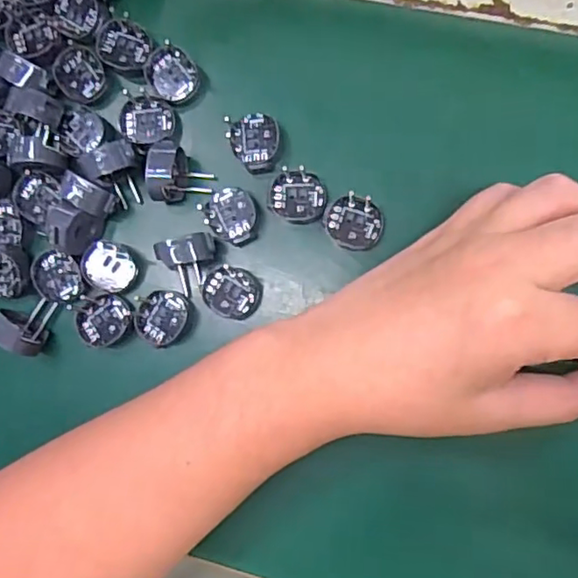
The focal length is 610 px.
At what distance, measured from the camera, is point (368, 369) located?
0.240 meters

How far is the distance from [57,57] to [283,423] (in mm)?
223

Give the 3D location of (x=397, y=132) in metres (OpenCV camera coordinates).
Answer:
(0.055, -0.079, 0.308)

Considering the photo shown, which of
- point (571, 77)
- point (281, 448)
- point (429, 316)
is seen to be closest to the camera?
point (429, 316)

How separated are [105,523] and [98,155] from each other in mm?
175

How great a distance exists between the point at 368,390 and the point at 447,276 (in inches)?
2.13

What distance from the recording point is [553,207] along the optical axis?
0.773 ft

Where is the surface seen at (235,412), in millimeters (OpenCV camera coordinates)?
(-22, 50, 250)

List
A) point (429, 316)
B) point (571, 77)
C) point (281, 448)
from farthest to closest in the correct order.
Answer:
point (571, 77), point (281, 448), point (429, 316)

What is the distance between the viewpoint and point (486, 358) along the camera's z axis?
22.1 cm

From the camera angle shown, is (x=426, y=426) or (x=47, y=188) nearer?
(x=426, y=426)

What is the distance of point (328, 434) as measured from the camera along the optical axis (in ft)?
0.847

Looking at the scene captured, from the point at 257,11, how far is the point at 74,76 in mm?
101

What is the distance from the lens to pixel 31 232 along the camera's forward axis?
324 mm

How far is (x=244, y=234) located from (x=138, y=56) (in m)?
0.109

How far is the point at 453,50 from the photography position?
0.302 m

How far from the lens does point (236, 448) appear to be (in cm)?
24.9

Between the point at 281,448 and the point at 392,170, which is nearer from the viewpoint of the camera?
the point at 281,448

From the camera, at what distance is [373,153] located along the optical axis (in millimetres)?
310

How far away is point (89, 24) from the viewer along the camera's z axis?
317 millimetres

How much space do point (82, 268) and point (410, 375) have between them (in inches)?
7.08

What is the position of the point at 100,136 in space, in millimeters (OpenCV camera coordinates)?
(-99, -80, 319)

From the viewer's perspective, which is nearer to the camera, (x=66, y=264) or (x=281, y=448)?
(x=281, y=448)
